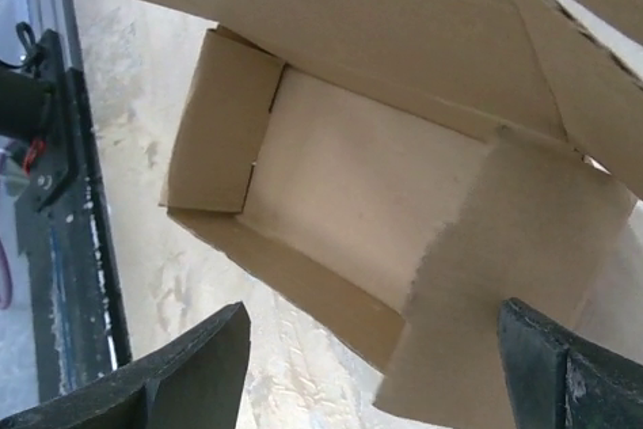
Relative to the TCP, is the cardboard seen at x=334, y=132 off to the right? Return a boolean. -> False
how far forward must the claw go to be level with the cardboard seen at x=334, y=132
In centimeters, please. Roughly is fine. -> 13
